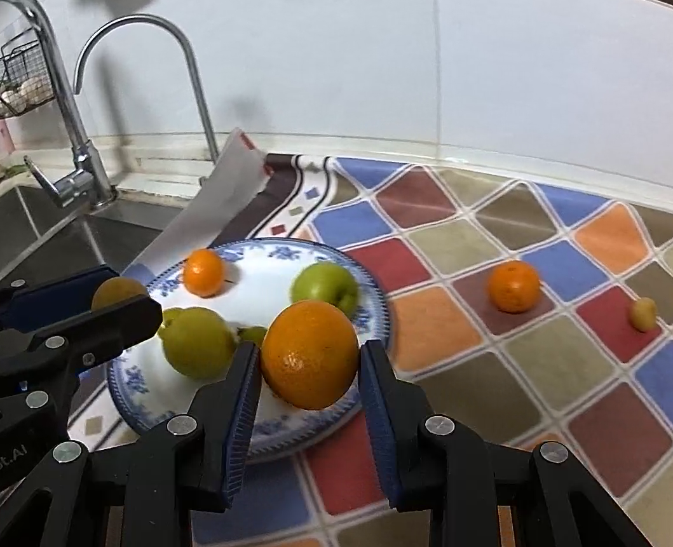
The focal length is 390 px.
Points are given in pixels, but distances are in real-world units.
Q1. dist point column 113, row 121 to point column 258, row 247? A rough figure will do.
A1. 42 centimetres

Q2. the depth at point column 554, row 269? A rough figure will do.
A2. 32 centimetres

Q3. closest to cam between point column 246, row 375 and point column 113, row 121?
A3. point column 246, row 375

